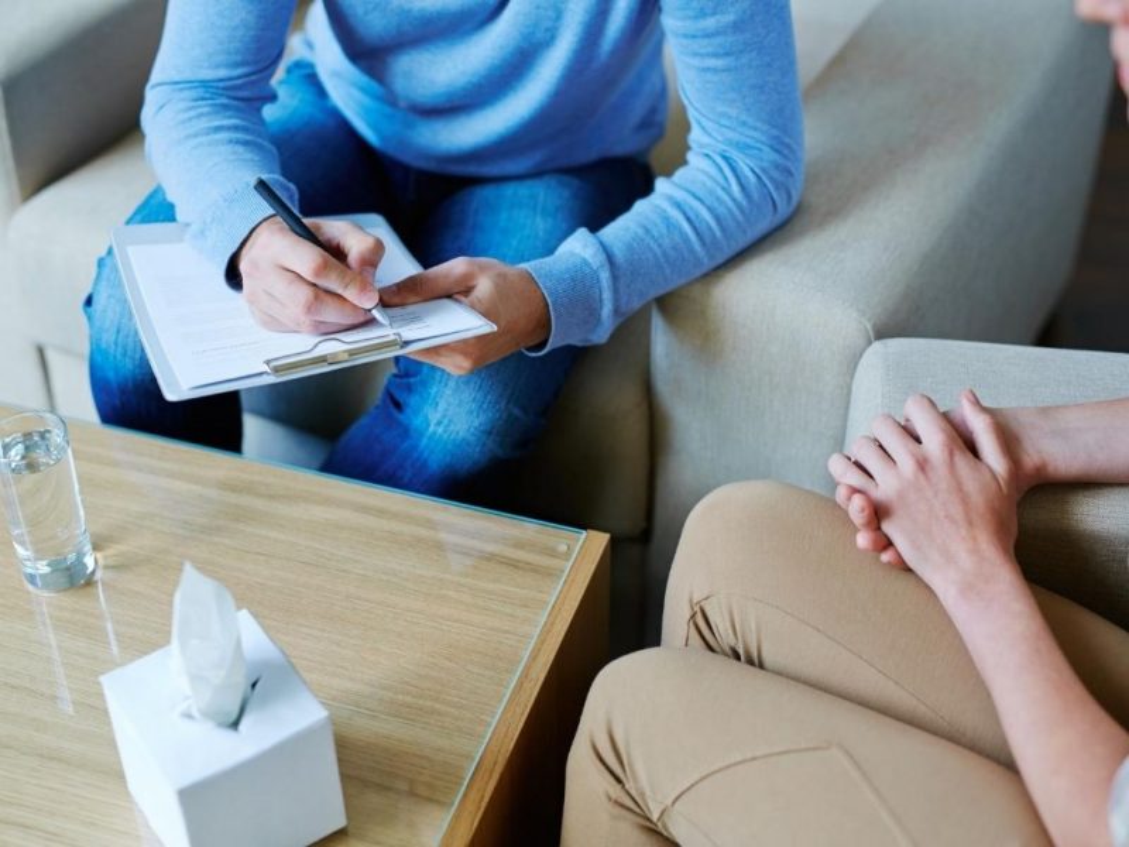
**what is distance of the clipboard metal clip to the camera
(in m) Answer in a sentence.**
The depth is 1.35 meters.

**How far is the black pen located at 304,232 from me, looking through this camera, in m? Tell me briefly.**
Somewhere near 1.42 meters.

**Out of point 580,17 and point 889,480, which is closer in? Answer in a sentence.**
Point 889,480 is closest.

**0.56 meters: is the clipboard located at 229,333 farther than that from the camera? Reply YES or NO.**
YES

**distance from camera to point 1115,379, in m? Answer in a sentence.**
It's about 1.38 meters away.

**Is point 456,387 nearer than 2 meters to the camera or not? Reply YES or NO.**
YES

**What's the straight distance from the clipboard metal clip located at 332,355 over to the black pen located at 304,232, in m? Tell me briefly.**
Approximately 0.12 meters.

